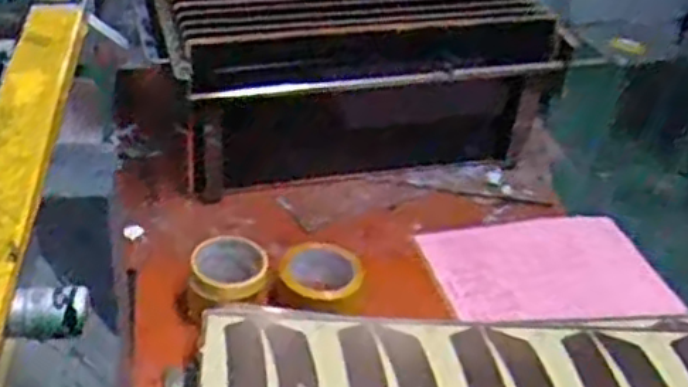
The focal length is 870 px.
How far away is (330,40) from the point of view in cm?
113.4

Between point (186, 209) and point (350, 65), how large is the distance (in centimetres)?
30.1

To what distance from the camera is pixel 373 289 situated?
1.07m

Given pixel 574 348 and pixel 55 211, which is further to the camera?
pixel 574 348

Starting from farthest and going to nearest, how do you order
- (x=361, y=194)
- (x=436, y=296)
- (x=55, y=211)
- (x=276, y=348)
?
(x=361, y=194)
(x=436, y=296)
(x=276, y=348)
(x=55, y=211)

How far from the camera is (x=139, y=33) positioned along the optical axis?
1.55 metres

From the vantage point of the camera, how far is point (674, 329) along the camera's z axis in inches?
38.48

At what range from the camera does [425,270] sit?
1082mm

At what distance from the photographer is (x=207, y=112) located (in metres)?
1.15

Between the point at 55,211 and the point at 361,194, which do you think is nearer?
the point at 55,211

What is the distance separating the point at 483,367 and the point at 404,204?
34.1cm

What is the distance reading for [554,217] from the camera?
1.21 metres

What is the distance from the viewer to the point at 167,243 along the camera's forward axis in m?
1.13

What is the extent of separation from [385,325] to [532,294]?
0.26 m

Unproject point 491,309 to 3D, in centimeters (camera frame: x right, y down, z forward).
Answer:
(18.2, 14.3, 109.2)

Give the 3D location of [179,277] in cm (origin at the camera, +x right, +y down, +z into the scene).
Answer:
(-21.1, 10.7, 110.2)

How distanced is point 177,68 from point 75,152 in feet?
1.28

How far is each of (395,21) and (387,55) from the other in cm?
9.1

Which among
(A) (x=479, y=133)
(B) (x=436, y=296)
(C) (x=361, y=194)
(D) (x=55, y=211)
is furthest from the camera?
(A) (x=479, y=133)

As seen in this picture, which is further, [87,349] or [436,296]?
[436,296]

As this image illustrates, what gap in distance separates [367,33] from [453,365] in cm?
43.8

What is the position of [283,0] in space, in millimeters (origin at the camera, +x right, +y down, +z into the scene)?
(-82, -263, 1173)

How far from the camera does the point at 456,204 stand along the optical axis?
122.5 cm
